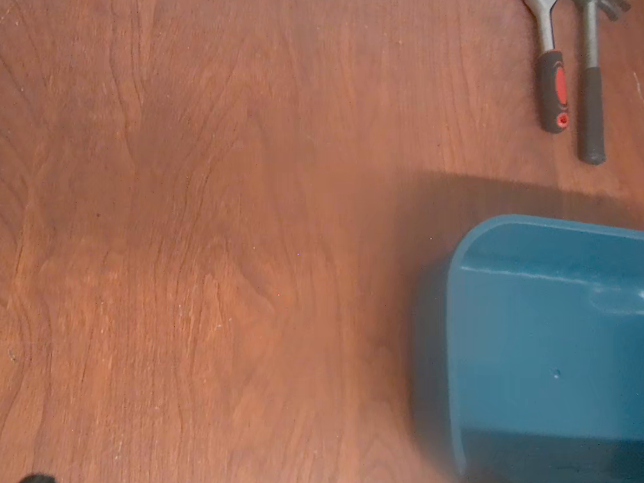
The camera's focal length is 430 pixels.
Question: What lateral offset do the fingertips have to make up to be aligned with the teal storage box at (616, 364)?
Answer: right by 25.8 centimetres

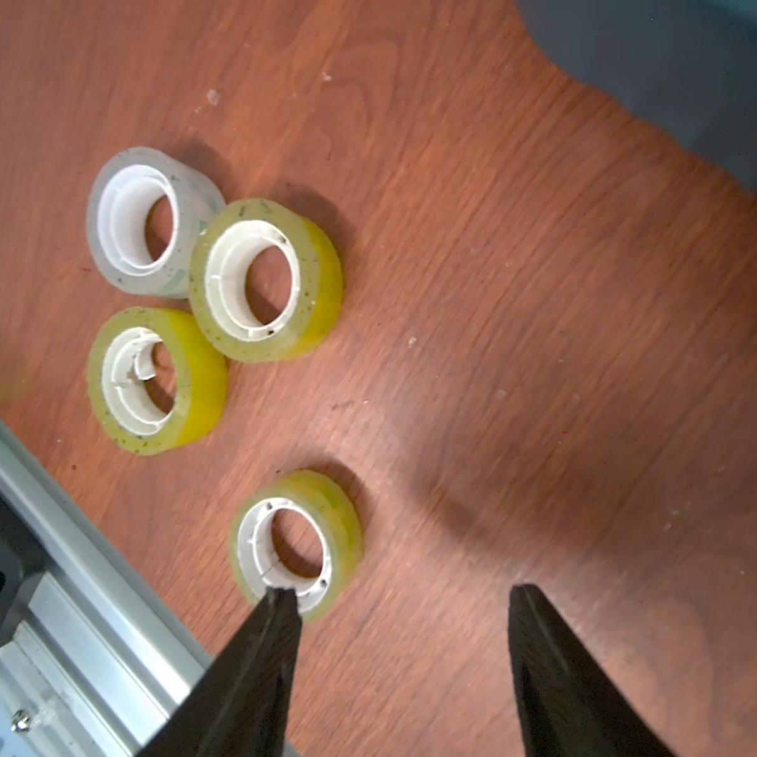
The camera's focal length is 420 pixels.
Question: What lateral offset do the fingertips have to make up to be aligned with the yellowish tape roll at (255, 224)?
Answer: left by 5.0 centimetres

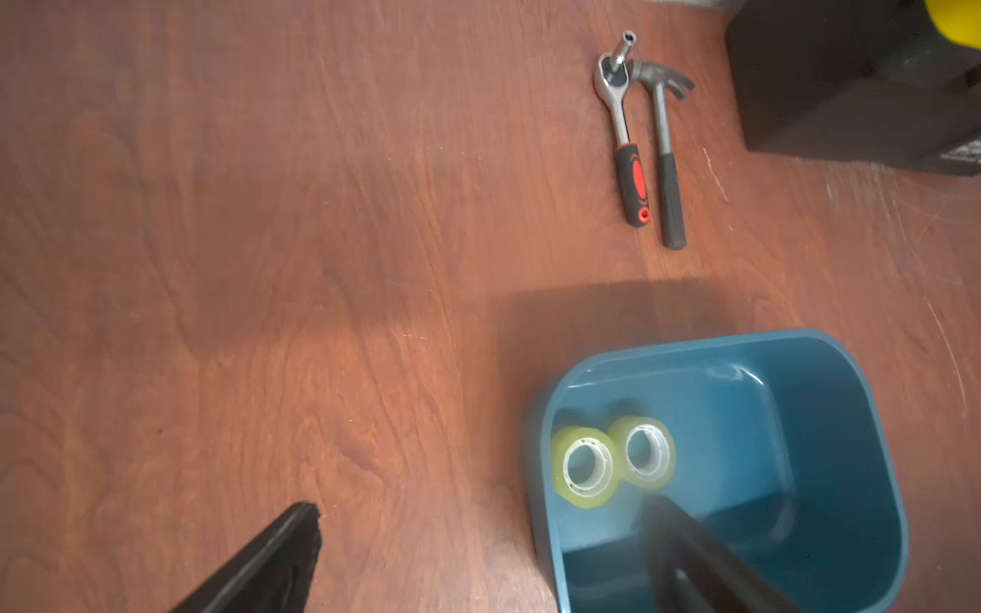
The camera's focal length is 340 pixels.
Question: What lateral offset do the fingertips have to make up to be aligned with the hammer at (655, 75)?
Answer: right by 15.9 centimetres

